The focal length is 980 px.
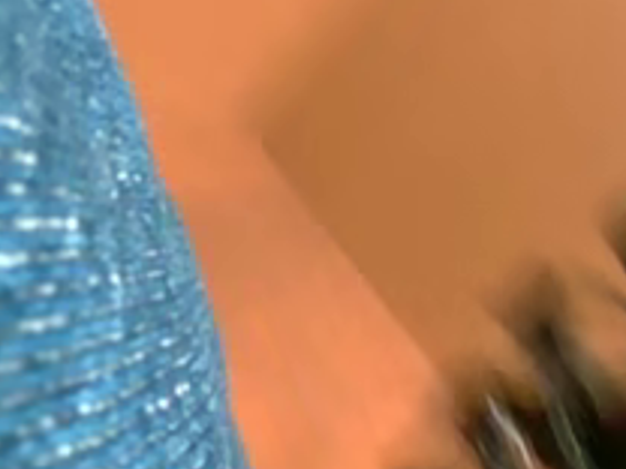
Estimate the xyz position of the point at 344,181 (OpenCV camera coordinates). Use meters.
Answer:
(0.029, -0.058, 1.131)

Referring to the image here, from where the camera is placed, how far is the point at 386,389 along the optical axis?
101.9 centimetres

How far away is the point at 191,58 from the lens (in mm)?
944

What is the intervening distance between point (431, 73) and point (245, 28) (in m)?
0.21

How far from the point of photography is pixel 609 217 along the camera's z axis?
100.6 cm

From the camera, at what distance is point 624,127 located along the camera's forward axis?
99.2 cm

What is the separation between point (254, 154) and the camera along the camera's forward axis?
116.6cm

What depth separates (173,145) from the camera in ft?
3.44

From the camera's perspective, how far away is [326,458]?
87.0 cm

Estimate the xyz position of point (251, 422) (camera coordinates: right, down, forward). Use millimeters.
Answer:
(-54, 157, 826)

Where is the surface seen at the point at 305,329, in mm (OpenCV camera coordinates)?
(-12, 93, 988)

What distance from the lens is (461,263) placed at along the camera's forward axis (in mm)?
1080

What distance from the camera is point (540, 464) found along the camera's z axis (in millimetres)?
540
